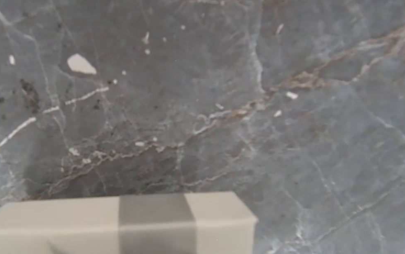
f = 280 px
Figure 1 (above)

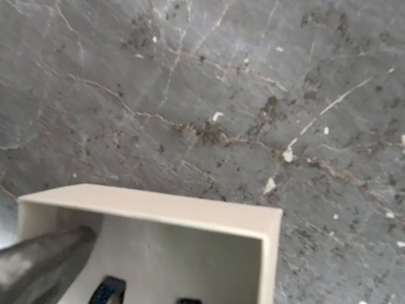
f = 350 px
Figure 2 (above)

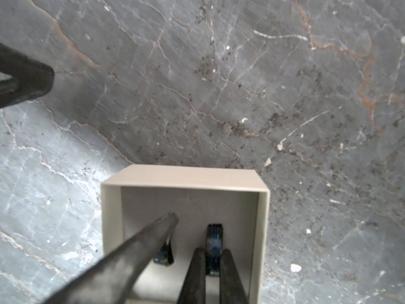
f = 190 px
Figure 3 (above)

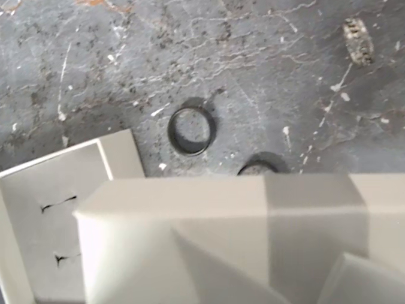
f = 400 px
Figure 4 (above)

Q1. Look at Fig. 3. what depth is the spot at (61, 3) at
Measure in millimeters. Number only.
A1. 109

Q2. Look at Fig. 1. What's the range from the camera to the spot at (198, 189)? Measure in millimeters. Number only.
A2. 109

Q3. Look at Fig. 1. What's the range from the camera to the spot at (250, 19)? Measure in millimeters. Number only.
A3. 103

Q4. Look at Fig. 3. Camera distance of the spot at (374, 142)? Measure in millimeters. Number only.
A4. 114

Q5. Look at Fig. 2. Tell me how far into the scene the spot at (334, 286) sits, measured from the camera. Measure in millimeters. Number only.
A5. 128

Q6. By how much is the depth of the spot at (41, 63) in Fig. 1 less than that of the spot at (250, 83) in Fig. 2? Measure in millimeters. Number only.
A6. 42

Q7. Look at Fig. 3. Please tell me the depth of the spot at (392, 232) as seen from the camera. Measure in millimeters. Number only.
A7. 123

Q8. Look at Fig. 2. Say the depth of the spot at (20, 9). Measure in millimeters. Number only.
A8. 120

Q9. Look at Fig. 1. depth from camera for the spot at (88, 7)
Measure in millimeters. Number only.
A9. 83

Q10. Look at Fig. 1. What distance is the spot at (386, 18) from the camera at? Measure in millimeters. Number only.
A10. 121

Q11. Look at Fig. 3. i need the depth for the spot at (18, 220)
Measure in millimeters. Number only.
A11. 132

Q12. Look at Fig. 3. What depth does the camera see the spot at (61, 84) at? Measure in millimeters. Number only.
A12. 116

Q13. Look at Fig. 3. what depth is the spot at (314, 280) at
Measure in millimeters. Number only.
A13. 131

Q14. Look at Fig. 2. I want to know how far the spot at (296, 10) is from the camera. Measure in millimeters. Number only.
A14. 120

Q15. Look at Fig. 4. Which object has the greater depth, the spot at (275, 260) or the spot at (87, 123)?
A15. spot at (87, 123)

